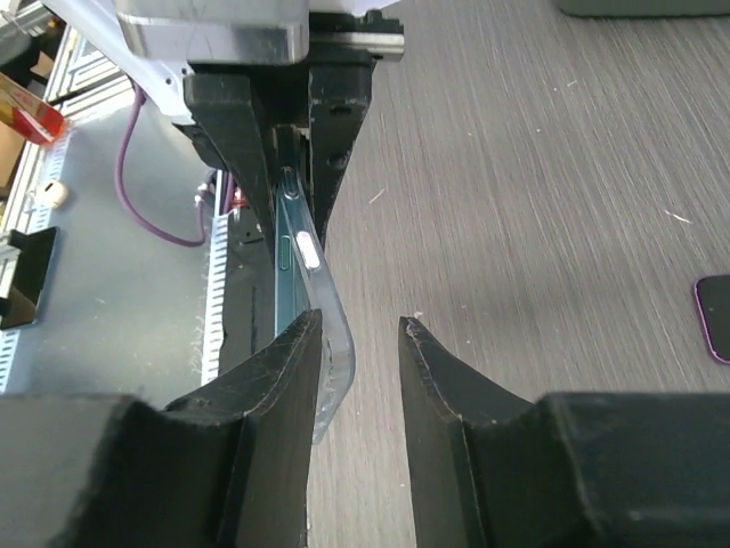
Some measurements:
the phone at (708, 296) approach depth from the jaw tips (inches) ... 5
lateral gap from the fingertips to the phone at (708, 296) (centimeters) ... right by 27
